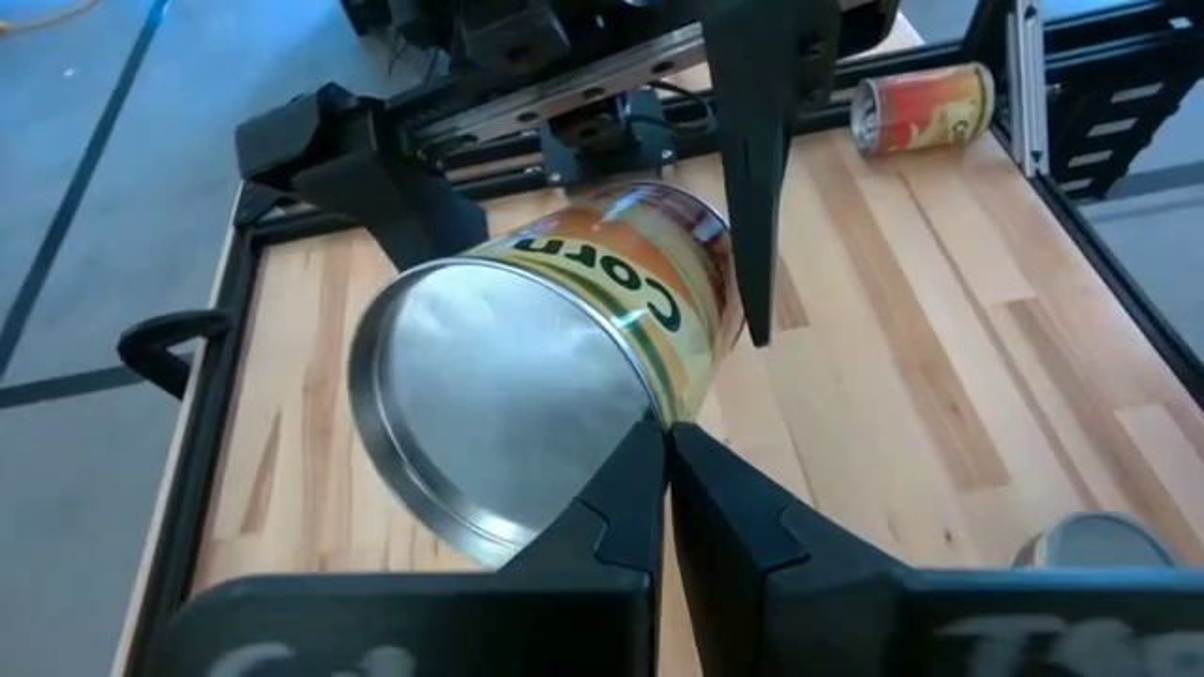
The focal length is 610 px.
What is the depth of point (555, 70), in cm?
16.8
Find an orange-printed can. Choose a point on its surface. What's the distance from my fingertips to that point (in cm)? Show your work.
Where the fingertips would meet: at (664, 451), depth ≈ 11.0 cm
Orange-printed can: at (926, 110), depth ≈ 53.1 cm
Forward = object depth - fingertip depth = 53.1 - 11.0 = 42.1 cm
Right of the fingertips ≈ 27.0 cm
Down from the fingertips ≈ -22.6 cm
Distance = √(forward² + right² + down²) = √(42.1² + 27.0² + (-22.6)²) = 54.9 cm
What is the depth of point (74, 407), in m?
1.61
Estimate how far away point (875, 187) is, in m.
0.56
